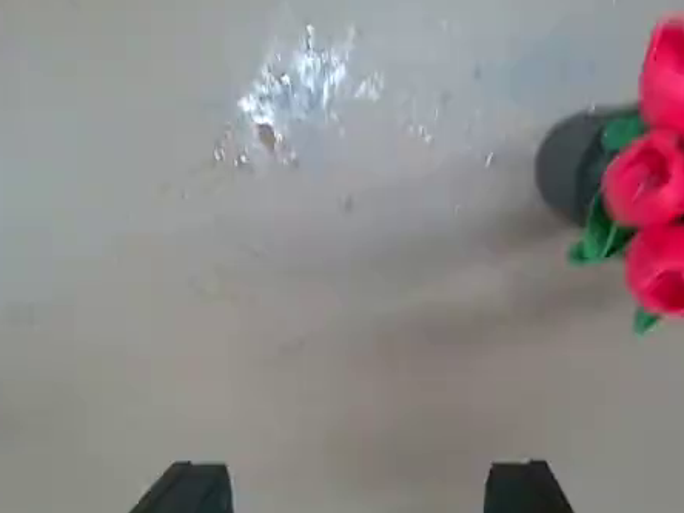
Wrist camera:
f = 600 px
[INFO] point (34, 382) camera depth (m): 0.63
[INFO] point (23, 181) observed depth (m): 0.59
[INFO] point (122, 464)–point (368, 499) distance (m): 0.26
